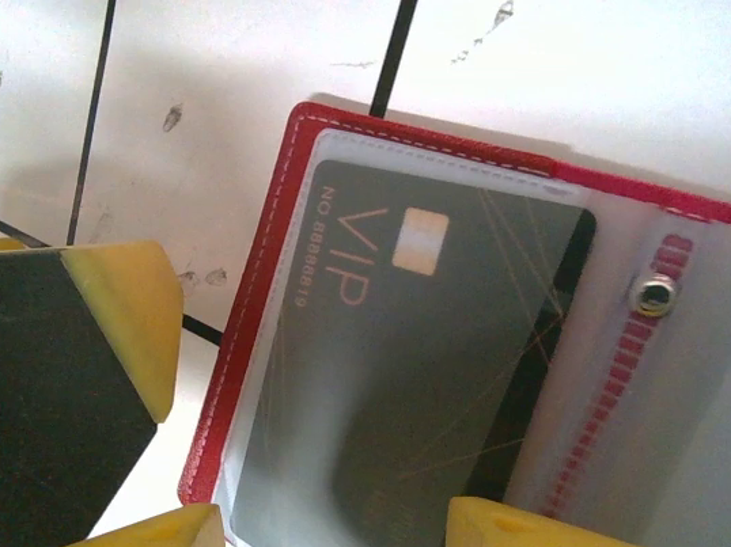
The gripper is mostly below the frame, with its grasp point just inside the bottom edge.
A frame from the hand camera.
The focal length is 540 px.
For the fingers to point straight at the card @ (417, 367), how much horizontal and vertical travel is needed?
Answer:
Slide 15 millimeters to the right and 23 millimeters up.
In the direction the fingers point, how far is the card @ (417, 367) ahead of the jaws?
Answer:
Around 16 millimeters to go.
